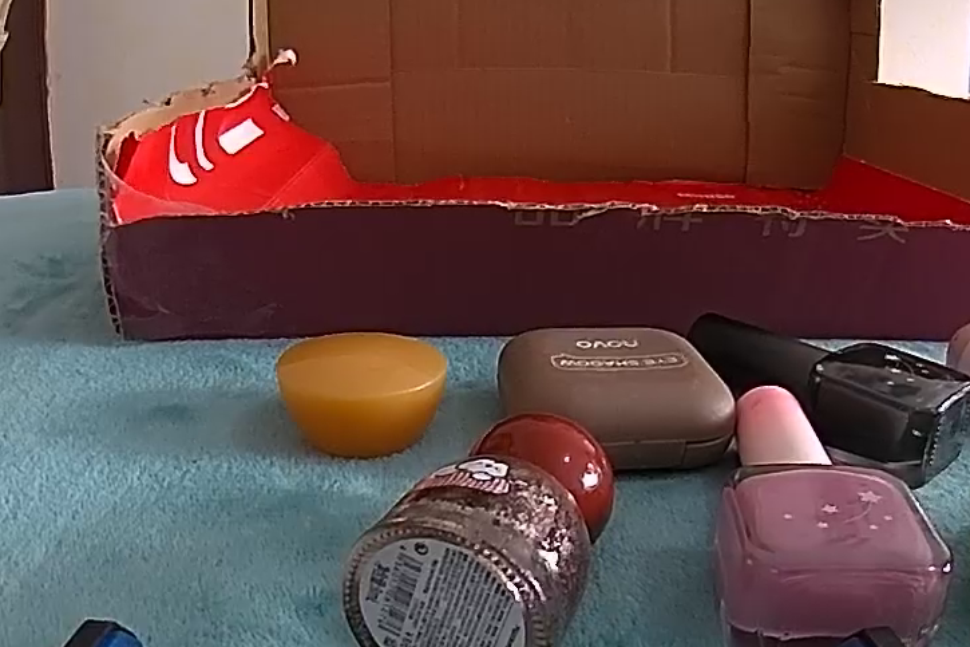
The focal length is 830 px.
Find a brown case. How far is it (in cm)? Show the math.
Pixel: (641, 393)
Edge pixels: (501, 401), (734, 397)
Size in the image = sqrt((734 - 501)^2 + (401 - 397)^2) = 233 px
Actual size: about 4.9 cm
Depth = focal length * actual size / size in the image = 830 * 4.9 / 233 = 17.5 cm
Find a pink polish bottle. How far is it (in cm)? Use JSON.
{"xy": [827, 549], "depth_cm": 11.2}
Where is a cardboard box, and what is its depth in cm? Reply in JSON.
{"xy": [559, 133], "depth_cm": 46.2}
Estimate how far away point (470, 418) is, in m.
0.192
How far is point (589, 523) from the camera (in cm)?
13.2
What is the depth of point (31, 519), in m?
0.145
